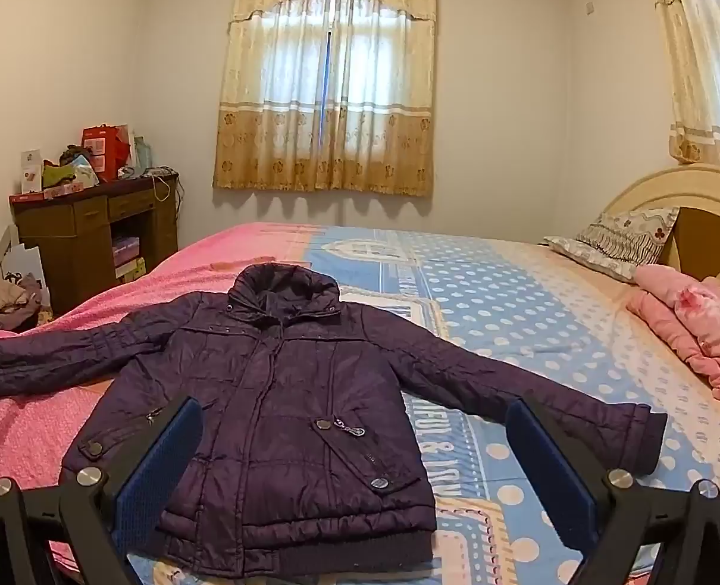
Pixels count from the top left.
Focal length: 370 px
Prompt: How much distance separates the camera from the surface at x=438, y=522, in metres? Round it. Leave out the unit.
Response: 0.30

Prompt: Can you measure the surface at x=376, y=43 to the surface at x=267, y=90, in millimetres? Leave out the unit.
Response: 765

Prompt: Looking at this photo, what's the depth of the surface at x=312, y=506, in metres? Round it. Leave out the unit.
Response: 0.28

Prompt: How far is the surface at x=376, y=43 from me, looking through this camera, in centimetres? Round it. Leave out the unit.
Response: 193

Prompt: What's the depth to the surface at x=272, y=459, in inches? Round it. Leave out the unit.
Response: 13

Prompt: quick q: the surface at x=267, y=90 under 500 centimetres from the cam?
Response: yes

